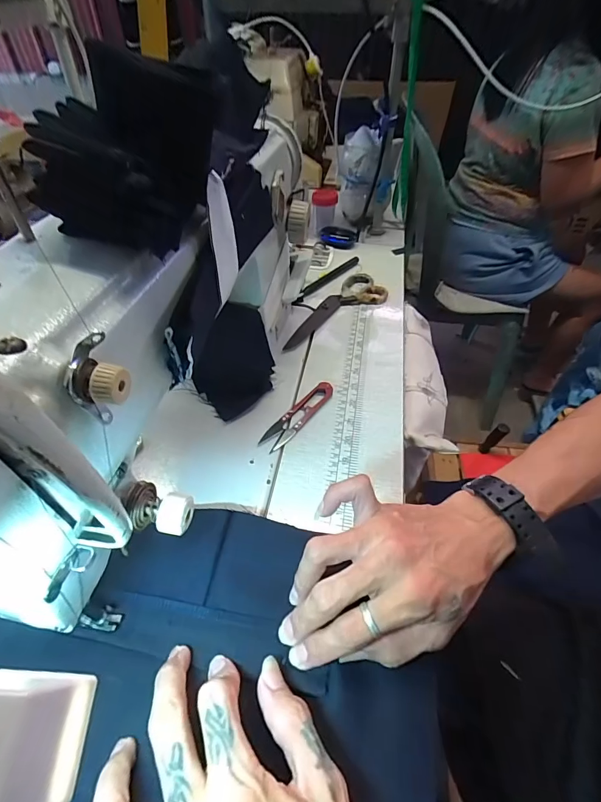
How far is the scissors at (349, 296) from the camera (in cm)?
51.7
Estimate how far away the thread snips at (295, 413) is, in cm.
39.5
